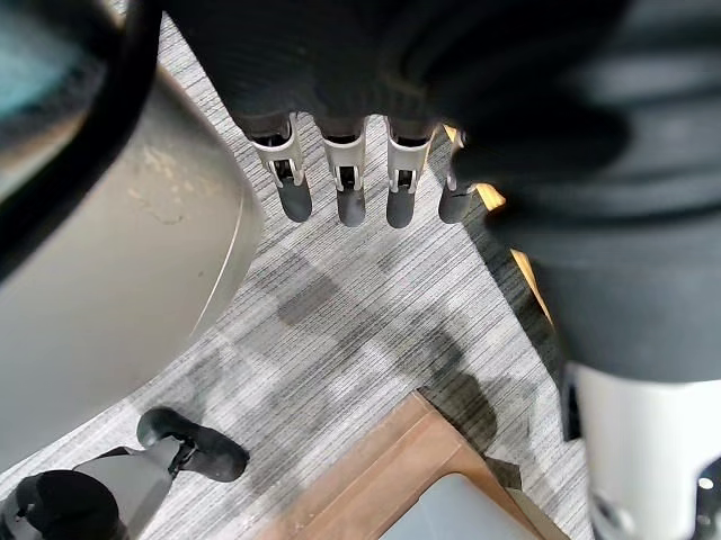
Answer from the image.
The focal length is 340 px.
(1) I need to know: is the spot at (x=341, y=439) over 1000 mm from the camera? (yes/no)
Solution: No
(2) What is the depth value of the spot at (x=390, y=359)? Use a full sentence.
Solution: The spot at (x=390, y=359) has a depth from the camera of 634 mm.
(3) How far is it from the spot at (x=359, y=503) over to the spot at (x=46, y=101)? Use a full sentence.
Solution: The straight-line distance between the spot at (x=359, y=503) and the spot at (x=46, y=101) is 609 mm.
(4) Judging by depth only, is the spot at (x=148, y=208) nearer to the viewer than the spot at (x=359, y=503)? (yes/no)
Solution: Yes
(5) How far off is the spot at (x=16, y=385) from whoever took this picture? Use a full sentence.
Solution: The spot at (x=16, y=385) lies at roughly 75 mm from the camera.
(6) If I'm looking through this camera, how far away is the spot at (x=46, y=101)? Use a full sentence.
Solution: Judging by eye, the spot at (x=46, y=101) is 62 mm from the camera.
